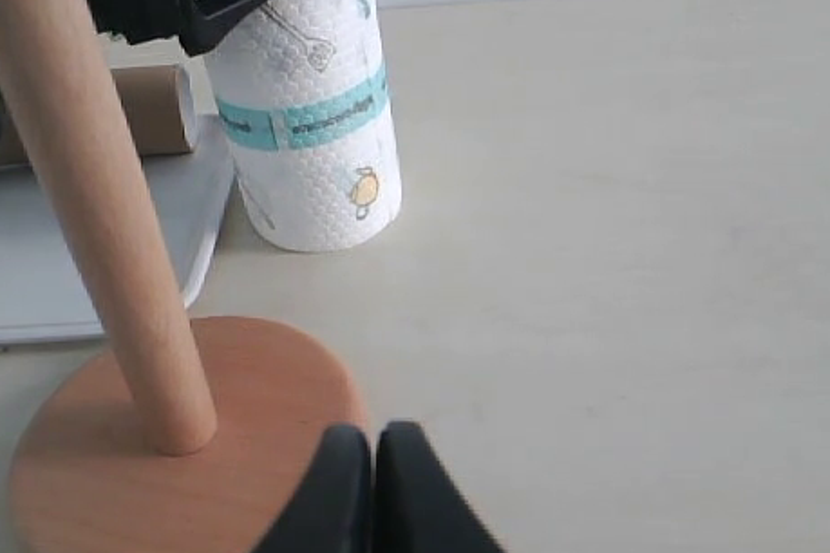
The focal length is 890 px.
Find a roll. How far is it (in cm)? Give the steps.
Location: (299, 80)
Endpoints: (206, 63), (376, 16)
Apparent size = √((376 − 206)² + (63 − 16)²) = 176 px
Actual size ≈ 7.8 cm
Depth = focal length × actual size / apparent size = 890 × 7.8 / 176 = 39.4 cm
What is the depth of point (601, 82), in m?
0.54
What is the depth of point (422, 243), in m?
0.43
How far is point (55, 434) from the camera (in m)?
0.33
